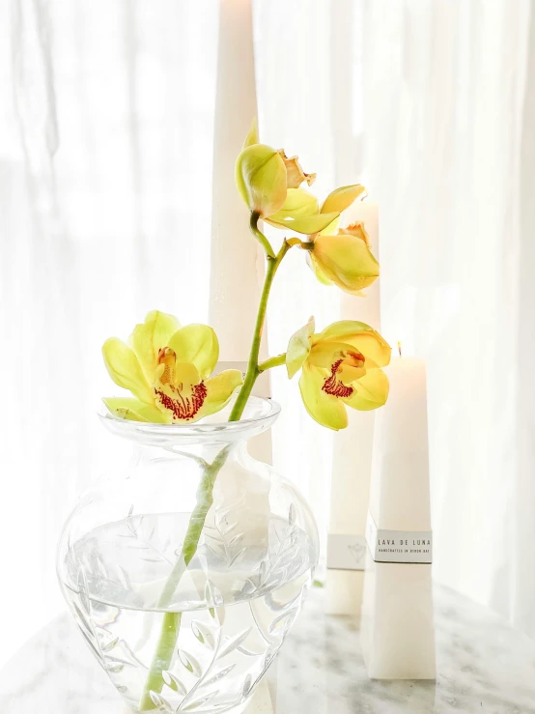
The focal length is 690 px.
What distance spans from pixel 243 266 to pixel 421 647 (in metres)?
0.33

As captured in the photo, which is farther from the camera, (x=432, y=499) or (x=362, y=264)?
(x=432, y=499)

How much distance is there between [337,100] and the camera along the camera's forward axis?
75 cm

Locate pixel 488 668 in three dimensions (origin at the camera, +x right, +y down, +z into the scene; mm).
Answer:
(181, 255, 563)

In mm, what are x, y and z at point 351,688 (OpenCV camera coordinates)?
(65, 256, 531)

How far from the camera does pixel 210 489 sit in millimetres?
400

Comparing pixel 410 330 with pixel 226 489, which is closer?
pixel 226 489

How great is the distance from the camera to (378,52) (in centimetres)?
76

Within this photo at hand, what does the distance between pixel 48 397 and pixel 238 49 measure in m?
0.43

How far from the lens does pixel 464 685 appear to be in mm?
539

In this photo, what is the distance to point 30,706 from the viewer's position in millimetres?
501

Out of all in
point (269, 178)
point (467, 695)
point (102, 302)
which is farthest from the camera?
point (102, 302)

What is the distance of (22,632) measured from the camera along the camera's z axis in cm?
82

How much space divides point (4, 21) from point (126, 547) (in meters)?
0.55

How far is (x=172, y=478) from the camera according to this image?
1.40ft

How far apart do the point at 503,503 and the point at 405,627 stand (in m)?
0.40

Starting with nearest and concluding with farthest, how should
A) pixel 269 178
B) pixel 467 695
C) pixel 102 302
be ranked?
pixel 269 178 < pixel 467 695 < pixel 102 302

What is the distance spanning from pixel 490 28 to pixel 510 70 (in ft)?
0.17

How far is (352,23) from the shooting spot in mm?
747

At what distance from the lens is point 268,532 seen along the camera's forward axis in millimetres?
445

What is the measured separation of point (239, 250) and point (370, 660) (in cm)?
34

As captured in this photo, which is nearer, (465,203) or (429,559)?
(429,559)

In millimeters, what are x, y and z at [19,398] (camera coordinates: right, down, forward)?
(-275, 46, 762)
